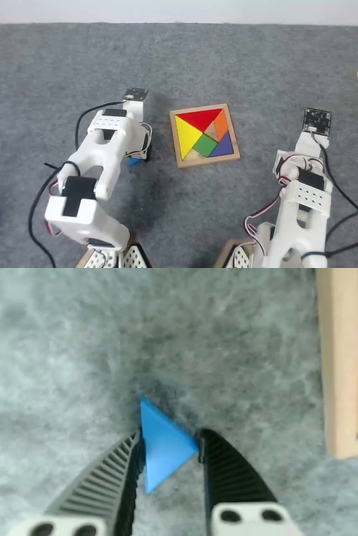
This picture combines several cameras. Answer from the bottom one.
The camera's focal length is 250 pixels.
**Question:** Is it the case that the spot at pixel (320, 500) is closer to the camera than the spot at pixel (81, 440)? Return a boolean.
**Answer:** false

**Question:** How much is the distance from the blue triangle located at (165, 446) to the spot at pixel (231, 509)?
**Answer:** 5.1 cm

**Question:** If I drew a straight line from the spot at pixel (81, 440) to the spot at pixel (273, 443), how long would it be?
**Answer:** 9.6 cm

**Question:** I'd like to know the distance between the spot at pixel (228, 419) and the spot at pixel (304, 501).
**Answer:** 7.4 cm

